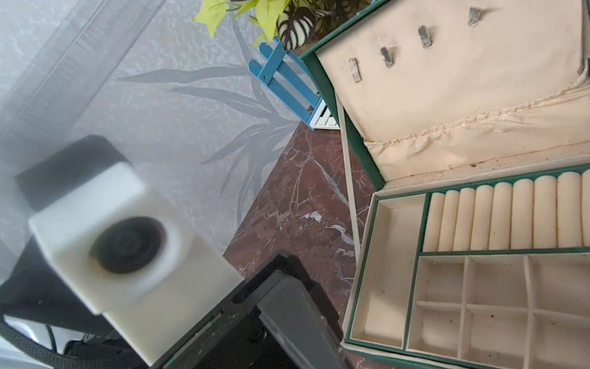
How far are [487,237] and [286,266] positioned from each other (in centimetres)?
19.7

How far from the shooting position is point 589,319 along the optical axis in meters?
0.187

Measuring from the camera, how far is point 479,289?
26.2 centimetres

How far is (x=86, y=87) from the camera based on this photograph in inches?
25.50

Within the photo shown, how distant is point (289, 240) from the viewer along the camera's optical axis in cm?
57.9

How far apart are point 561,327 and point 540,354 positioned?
24 mm

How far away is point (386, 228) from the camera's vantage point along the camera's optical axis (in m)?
0.368

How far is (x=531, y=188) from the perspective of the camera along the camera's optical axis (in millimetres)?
260

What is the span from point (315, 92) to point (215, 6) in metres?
0.262

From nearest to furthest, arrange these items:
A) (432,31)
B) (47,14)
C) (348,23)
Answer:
(432,31)
(348,23)
(47,14)

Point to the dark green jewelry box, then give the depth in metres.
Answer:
[495,276], 0.258 metres

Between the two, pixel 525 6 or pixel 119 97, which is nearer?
pixel 525 6

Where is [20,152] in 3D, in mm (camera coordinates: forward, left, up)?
(627, 444, 44)

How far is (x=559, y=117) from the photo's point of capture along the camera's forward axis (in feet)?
0.810

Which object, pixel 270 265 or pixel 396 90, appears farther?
pixel 396 90

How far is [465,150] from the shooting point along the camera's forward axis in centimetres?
31.0

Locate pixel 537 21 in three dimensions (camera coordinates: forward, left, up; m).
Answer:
(0.233, -0.179, 0.112)

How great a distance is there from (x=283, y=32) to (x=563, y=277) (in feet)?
1.141
